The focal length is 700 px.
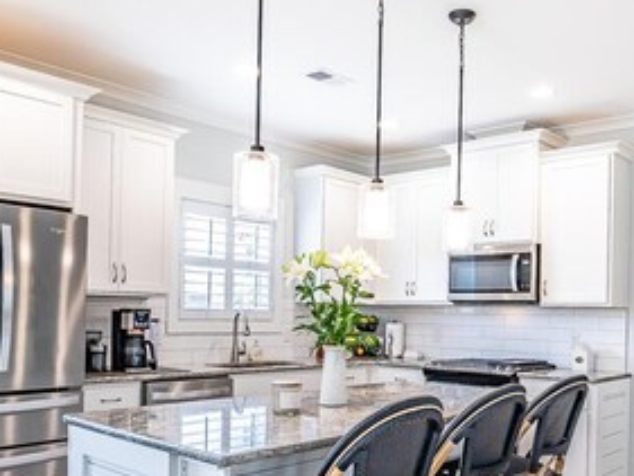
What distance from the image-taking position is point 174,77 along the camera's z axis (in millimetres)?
4589

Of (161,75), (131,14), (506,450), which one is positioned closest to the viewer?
(506,450)

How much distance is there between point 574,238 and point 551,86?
1.07m

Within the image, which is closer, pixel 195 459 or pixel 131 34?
pixel 195 459

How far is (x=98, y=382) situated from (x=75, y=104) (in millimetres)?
1536

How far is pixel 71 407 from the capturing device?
12.0ft

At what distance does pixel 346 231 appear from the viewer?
5849 mm

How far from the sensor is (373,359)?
18.7 ft

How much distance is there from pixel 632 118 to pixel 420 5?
2294 mm

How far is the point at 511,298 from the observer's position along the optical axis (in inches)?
192

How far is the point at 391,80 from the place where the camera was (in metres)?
4.39

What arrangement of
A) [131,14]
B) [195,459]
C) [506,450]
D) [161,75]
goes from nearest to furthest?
[195,459] → [506,450] → [131,14] → [161,75]

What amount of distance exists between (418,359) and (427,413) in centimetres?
365

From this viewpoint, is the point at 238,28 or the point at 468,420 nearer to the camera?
the point at 468,420

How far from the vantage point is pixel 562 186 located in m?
4.84

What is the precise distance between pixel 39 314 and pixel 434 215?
3.08 meters

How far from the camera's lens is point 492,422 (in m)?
2.37

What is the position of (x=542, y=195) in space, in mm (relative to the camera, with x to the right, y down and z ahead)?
(1622, -299, 4917)

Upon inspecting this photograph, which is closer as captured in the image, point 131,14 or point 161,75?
point 131,14

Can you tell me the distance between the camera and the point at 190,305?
5.11 meters

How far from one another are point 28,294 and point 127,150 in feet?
4.39

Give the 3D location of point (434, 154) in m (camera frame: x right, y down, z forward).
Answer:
(1.02, -0.70, 6.02)

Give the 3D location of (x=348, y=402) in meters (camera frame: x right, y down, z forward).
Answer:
(0.14, 0.70, 2.90)
